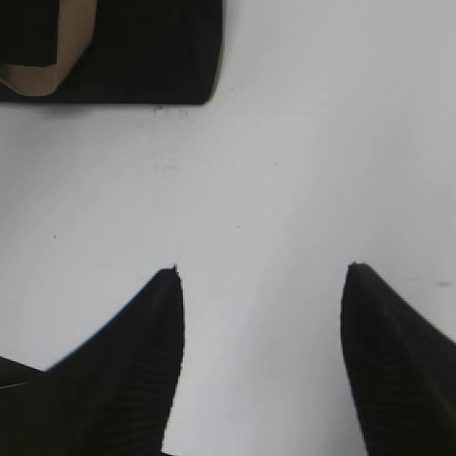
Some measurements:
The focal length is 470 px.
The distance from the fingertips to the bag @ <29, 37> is 34.8 cm.
